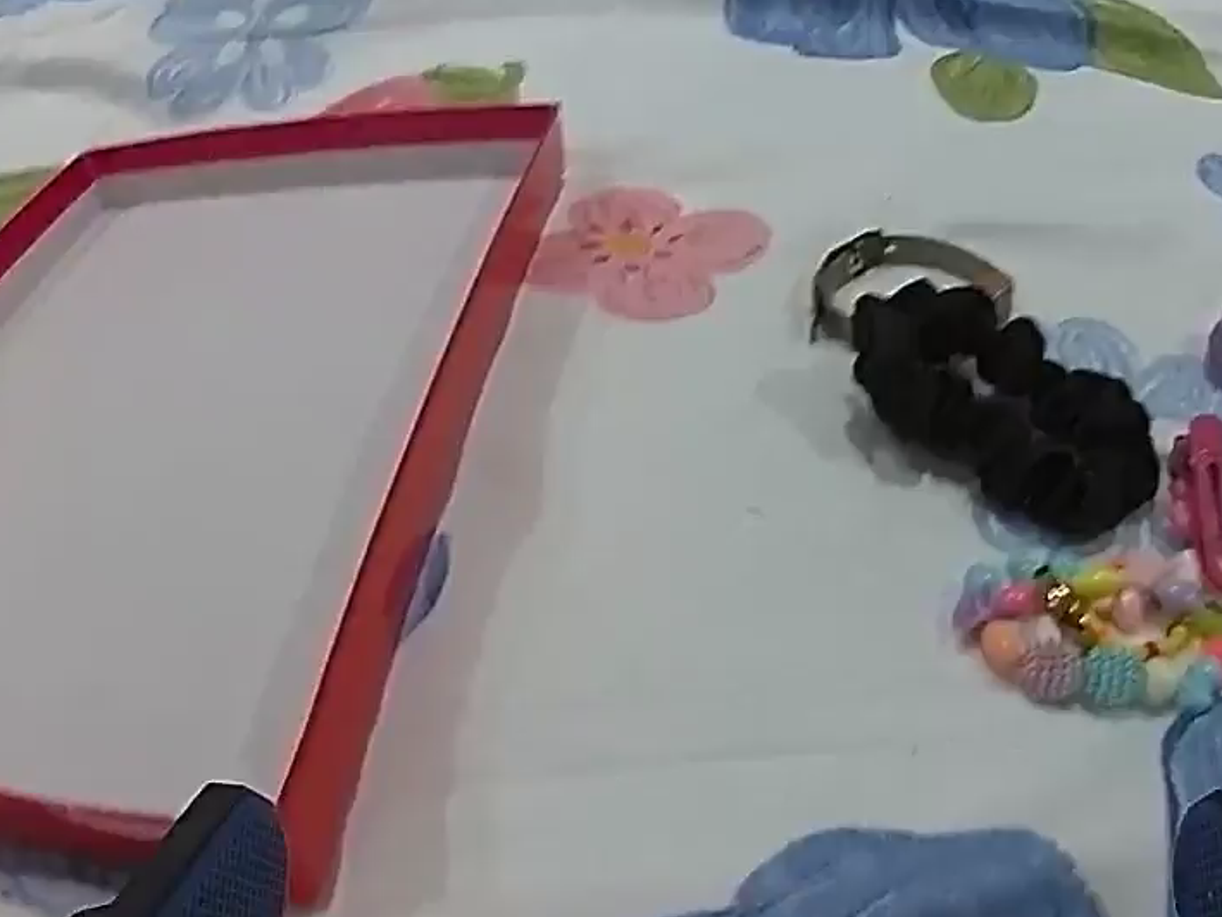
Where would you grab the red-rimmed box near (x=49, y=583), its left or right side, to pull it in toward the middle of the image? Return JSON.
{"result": "right"}
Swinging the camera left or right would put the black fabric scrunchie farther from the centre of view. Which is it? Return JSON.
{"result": "left"}
